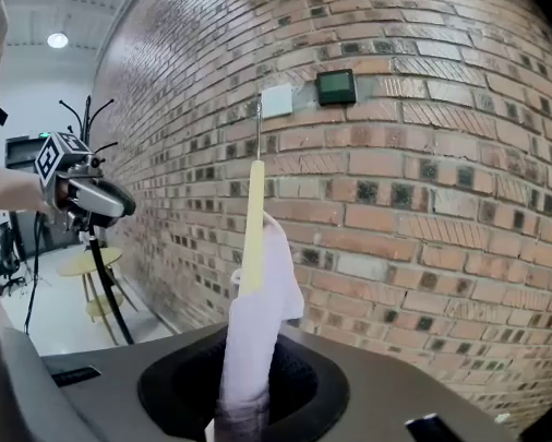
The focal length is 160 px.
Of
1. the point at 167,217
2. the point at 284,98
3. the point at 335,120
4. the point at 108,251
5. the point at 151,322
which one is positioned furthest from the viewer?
the point at 151,322

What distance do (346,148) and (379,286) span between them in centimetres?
35.1

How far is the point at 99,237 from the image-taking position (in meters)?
2.129

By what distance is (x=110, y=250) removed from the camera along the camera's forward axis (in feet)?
3.567

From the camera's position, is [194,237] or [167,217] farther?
[167,217]

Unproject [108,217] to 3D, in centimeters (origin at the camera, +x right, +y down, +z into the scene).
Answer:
(-27.9, -1.4, 19.2)

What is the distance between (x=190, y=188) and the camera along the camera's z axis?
0.651 meters

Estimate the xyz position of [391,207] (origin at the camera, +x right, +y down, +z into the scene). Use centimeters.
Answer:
(26.7, -3.5, 35.2)

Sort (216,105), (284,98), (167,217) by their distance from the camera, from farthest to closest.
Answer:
(167,217), (216,105), (284,98)

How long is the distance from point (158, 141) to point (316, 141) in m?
0.838

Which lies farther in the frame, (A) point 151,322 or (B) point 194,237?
(A) point 151,322

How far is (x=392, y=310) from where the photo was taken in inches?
14.54

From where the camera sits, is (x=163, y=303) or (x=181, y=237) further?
(x=163, y=303)

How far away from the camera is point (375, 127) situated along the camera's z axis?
1.110 ft

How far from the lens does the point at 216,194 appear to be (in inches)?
23.03

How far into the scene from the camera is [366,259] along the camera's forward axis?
0.392m

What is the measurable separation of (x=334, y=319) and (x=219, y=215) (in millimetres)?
531

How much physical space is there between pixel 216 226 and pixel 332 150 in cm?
47.2

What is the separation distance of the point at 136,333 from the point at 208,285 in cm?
130.8

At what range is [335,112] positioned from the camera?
0.371 metres

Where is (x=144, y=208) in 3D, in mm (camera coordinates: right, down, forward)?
(-910, -107, 930)

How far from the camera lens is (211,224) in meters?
0.623

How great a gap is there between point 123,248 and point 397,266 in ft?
7.818
